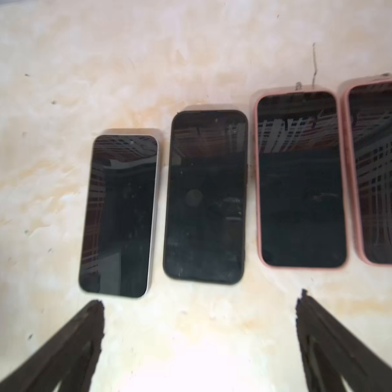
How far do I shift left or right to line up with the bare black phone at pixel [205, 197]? Close to 0.7 centimeters right.
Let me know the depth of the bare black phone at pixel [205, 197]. It's 20.6 centimeters away.
